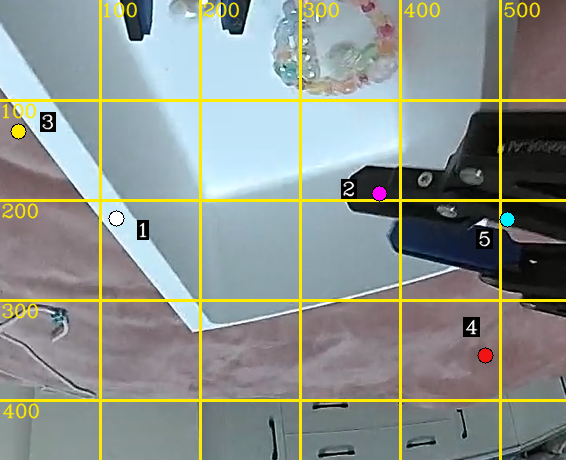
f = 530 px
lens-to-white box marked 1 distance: 0.220 metres
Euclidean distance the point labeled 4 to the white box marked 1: 0.599 metres
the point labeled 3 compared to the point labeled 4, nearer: the point labeled 3
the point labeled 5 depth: 0.144 metres
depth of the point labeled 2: 0.192 metres
